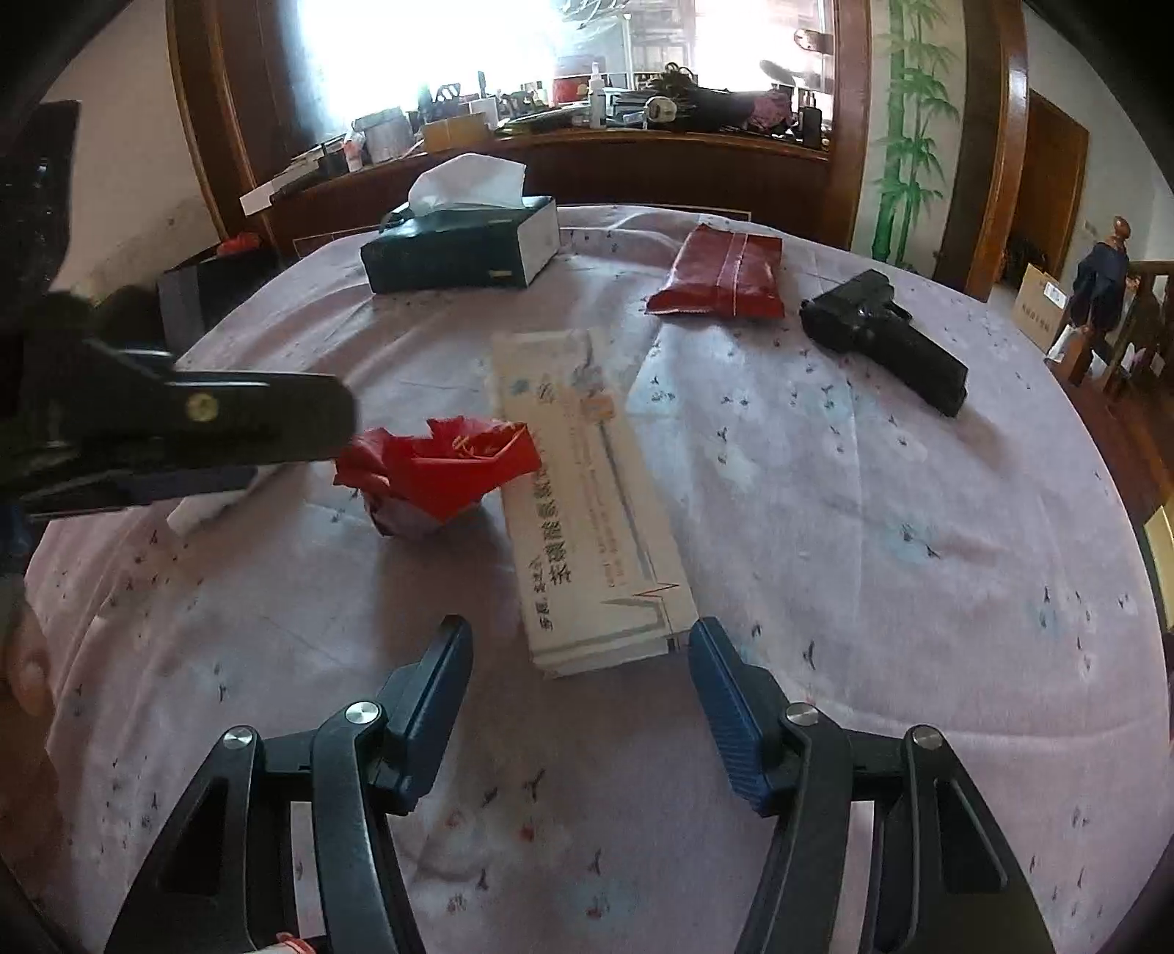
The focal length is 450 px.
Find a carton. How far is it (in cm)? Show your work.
Position in the image: (591, 498)
Opposite edges: (503, 512), (651, 477)
Apparent span = √((651 − 503)² + (512 − 477)²) = 152 px
Real span ≈ 5.1 cm
Depth = focal length × real span ÷ apparent span = 450 × 5.1 ÷ 152 = 15.1 cm
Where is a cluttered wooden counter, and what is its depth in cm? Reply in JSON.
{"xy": [587, 139], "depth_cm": 44.6}
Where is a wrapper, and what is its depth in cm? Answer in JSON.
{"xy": [441, 474], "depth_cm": 13.6}
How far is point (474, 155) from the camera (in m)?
0.258
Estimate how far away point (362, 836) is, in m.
0.046
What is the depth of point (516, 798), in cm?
10.7
